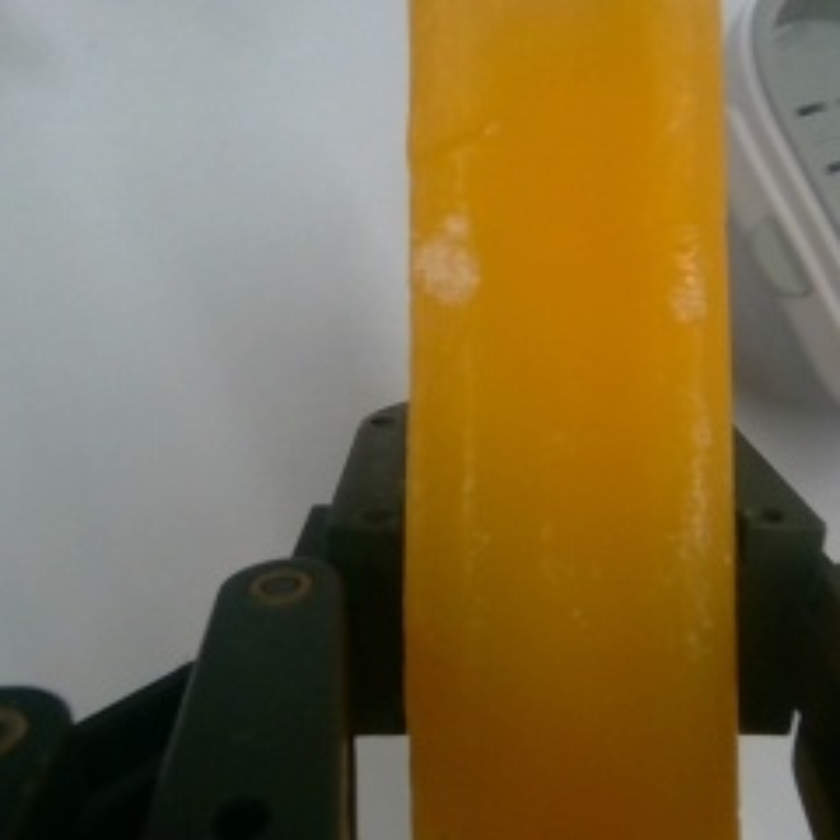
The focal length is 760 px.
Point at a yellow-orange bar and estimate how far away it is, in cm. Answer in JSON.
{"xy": [572, 460], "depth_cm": 6.9}
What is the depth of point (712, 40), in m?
0.07
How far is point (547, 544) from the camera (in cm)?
6.9
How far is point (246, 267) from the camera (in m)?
0.21
